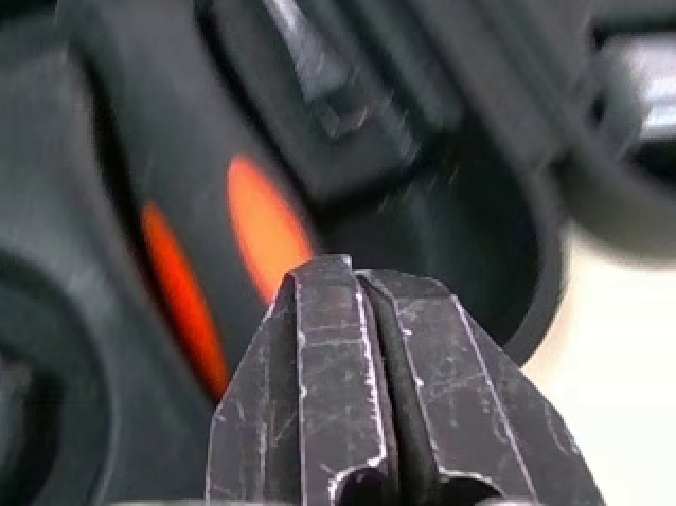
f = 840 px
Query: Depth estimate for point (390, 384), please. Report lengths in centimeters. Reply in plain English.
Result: The z-distance from the camera to point (390, 384) is 7.3 centimeters.
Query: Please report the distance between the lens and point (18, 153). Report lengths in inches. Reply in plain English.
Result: Along the camera's viewing axis, point (18, 153) is 5.1 inches out.
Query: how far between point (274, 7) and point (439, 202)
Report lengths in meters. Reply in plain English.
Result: The distance of point (274, 7) from point (439, 202) is about 0.045 meters.
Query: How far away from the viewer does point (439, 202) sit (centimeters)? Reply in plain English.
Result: Point (439, 202) lies at roughly 14.9 centimeters from the camera.
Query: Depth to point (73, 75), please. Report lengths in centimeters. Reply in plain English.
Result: From where the picture was taken, point (73, 75) is about 13.6 centimeters away.
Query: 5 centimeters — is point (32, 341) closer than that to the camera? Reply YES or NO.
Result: NO
